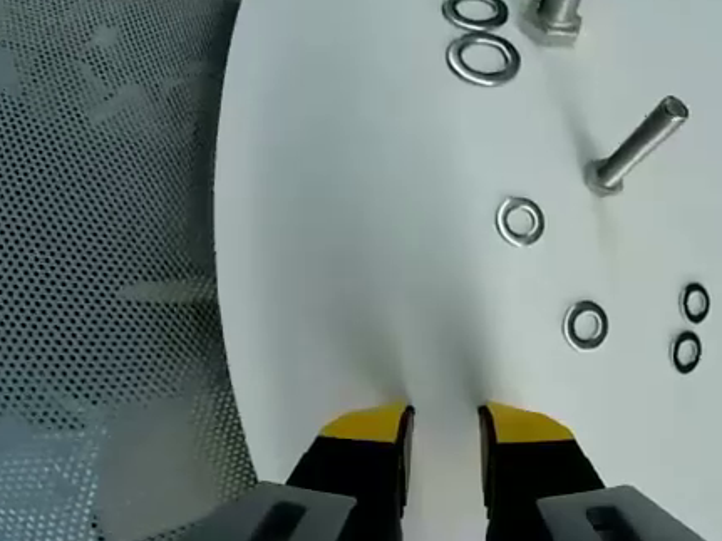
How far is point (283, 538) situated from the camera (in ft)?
0.177

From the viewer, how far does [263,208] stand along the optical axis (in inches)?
5.88

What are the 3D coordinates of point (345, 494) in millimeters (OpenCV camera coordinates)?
(-6, 50, 69)

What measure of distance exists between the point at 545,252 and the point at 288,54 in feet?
0.529

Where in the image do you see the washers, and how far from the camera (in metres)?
(481, 37), 0.140 metres

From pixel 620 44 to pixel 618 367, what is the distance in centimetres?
17.1

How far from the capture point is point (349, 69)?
152 millimetres

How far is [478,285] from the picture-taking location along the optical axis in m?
0.126

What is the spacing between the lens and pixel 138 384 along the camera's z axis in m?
0.147

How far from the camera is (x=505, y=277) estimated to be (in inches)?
4.88

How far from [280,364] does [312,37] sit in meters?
0.163

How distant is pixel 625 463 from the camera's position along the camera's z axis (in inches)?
3.97

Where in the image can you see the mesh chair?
[71, 252]

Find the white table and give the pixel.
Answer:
(372, 185)

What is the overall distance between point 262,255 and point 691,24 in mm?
310

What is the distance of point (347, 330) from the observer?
134 mm

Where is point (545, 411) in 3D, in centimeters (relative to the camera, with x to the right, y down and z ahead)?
(6.7, 5.5, 11.4)

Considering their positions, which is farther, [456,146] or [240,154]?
[240,154]

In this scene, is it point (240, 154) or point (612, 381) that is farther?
point (240, 154)

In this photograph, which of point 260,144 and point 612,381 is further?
point 260,144
